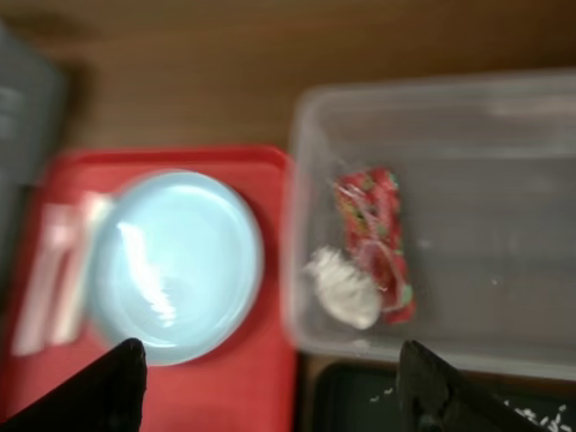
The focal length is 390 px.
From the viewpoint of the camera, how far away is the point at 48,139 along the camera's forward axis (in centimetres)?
46.0

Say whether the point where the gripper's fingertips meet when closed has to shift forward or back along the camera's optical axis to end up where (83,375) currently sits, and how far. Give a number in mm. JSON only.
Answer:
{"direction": "back", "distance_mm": 24}

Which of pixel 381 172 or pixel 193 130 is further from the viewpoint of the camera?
pixel 193 130

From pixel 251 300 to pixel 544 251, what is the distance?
0.807 feet

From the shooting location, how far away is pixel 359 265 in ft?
1.10

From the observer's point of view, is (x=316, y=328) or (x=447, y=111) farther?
(x=447, y=111)

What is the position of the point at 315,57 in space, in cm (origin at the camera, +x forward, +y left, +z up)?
(41.6, -2.9, 17.0)

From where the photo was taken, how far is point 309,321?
0.856 feet

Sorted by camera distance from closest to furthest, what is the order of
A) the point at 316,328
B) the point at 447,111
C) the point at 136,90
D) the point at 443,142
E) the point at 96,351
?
the point at 316,328
the point at 447,111
the point at 443,142
the point at 96,351
the point at 136,90

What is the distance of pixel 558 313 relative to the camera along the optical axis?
309 mm

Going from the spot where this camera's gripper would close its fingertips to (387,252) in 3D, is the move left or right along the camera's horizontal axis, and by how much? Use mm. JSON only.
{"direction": "right", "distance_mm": 87}

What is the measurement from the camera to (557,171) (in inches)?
13.25

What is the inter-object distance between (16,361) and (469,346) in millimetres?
432

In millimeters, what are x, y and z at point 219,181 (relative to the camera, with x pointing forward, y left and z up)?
(373, 67, 33)

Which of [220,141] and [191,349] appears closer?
[191,349]

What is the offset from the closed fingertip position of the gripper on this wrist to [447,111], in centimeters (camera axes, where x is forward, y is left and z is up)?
(19.2, -12.0, 11.1)

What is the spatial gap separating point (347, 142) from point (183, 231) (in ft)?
0.59

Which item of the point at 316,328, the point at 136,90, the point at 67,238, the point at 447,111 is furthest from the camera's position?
the point at 136,90

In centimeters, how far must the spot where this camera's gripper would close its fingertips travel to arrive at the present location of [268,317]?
26.2

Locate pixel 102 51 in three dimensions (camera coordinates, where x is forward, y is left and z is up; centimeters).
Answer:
(48.0, 23.5, 20.9)

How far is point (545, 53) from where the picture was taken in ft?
1.21

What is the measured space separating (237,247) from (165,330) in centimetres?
10.4

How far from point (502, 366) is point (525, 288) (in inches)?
3.35

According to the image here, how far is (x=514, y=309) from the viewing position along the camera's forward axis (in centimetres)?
31.6

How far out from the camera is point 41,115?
1.488ft

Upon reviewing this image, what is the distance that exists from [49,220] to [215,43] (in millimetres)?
273

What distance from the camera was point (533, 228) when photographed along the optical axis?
12.95 inches
